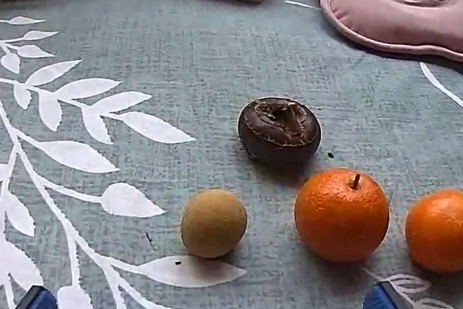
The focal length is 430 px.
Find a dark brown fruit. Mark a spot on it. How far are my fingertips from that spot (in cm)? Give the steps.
Where the fingertips would meet: pixel (209, 282), depth ≈ 13.1 cm
Dark brown fruit: pixel (281, 132), depth ≈ 19.9 cm
Ahead = object depth - fingertip depth = 19.9 - 13.1 = 6.8 cm
Right of the fingertips ≈ 3.4 cm
Down from the fingertips ≈ -5.4 cm
Distance = √(ahead² + right² + down²) = √(6.8² + 3.4² + (-5.4)²) = 9.3 cm
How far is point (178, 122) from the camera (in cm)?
22.7
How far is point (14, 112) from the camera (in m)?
0.22
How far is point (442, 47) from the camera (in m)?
0.29
